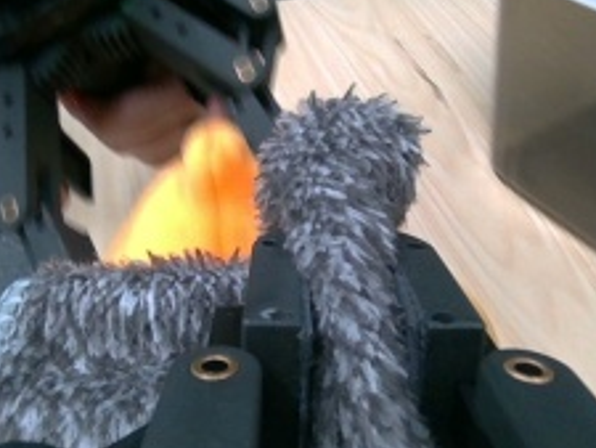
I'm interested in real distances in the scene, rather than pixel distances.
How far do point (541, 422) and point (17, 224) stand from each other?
135mm

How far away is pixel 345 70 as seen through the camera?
16.73 inches

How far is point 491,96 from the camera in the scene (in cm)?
38.5

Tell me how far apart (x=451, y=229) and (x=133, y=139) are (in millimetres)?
170

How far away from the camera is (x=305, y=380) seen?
0.075m

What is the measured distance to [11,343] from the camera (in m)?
0.082

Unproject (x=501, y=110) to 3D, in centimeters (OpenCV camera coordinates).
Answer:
(10.4, -5.8, 29.7)

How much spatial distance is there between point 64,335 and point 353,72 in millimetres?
369

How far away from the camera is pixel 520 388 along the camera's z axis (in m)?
0.067

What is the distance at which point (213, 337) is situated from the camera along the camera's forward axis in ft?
0.274

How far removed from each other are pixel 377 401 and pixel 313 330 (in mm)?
13

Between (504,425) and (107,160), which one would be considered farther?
(107,160)

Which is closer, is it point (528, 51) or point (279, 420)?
point (279, 420)

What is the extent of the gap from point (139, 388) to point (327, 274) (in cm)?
3.1

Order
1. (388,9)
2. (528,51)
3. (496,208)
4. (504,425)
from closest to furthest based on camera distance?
(504,425) < (528,51) < (496,208) < (388,9)

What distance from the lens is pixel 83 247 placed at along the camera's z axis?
159 millimetres

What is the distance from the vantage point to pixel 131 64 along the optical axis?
20.2cm

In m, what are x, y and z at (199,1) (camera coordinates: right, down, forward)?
(-0.029, -0.065, 0.169)

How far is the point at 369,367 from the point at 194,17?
131 mm

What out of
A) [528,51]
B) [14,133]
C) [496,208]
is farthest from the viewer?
[496,208]

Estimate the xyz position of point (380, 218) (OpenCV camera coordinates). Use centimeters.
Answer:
(1.2, -0.1, 8.9)

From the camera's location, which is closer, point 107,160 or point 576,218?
point 576,218

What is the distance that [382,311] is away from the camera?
0.263 ft
